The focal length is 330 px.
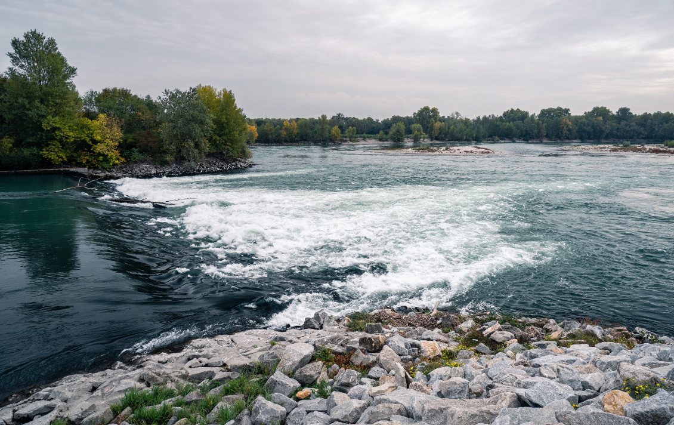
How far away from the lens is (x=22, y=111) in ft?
125

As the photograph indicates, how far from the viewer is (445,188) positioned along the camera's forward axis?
1169 inches

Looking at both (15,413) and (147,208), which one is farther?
(147,208)

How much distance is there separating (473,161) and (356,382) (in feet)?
198

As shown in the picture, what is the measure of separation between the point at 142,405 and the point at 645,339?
35.0ft

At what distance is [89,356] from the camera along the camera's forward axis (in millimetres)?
7141

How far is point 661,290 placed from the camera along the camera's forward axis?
10633 millimetres

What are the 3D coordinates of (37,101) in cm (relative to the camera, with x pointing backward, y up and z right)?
(-3838, 1299, -3493)

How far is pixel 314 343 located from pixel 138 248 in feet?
37.5

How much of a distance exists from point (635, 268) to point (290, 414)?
14.2m

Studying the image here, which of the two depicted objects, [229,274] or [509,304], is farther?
[229,274]

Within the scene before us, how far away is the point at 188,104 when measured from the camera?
44.8 metres

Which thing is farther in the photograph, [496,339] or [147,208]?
[147,208]

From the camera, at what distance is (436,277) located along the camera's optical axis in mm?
11625

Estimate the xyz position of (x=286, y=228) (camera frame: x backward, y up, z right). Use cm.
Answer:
(-1722, -83, -264)

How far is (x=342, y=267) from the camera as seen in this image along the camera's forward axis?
1242 centimetres

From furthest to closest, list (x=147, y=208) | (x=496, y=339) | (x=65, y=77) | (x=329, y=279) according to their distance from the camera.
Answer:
(x=65, y=77)
(x=147, y=208)
(x=329, y=279)
(x=496, y=339)

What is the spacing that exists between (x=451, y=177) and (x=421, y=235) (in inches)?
928

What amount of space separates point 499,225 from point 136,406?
17.8 meters

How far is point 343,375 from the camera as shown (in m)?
5.22

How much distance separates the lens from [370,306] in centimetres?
977

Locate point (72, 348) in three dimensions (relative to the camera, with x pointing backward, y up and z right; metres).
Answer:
(-7.39, -3.05, -5.95)

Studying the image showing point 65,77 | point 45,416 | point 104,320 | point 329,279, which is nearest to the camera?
point 45,416
